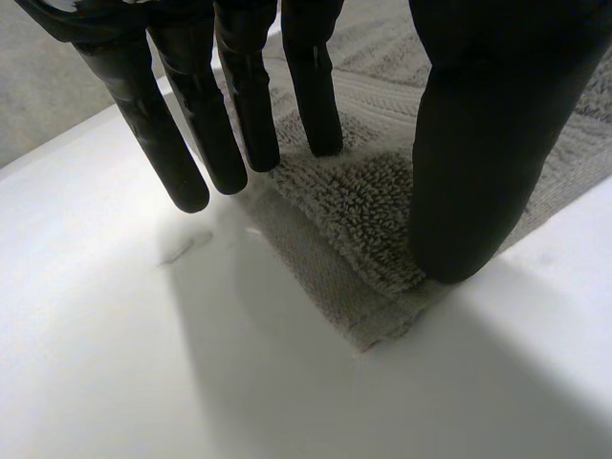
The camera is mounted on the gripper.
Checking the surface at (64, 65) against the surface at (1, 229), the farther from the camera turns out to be the surface at (64, 65).
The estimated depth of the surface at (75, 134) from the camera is 21.9 inches.
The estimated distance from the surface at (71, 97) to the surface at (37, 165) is 8.7 inches.
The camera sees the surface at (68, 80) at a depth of 23.1 inches.
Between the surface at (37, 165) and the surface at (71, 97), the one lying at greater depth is the surface at (71, 97).
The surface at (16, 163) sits 22.5 inches from the camera.
